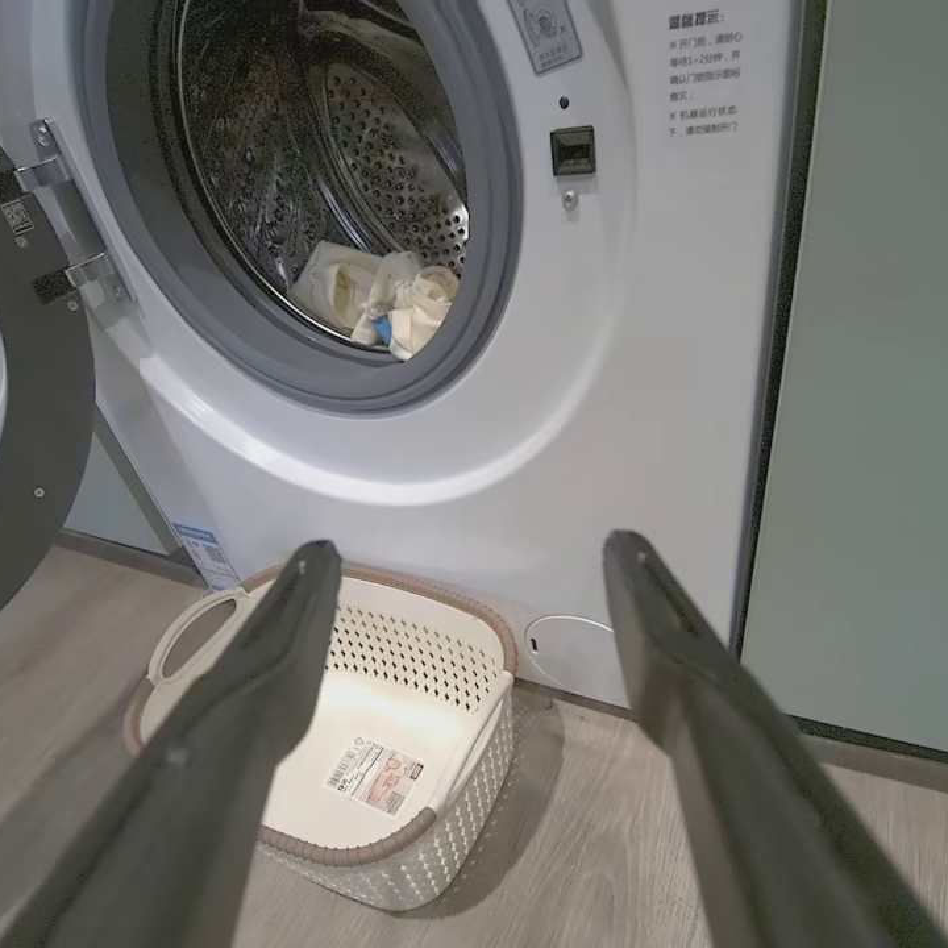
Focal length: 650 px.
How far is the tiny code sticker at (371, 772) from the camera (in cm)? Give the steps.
Real size ≈ 7.5 cm
Opposite edges: (339, 759), (411, 790)
Size in pixels = √((411 − 339)² + (790 − 759)²) = 78 px
Distance = focal length × real size ÷ size in pixels = 650 × 7.5 ÷ 78 = 62.5 cm
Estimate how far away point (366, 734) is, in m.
0.618
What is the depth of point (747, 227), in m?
0.292
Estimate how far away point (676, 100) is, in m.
0.272
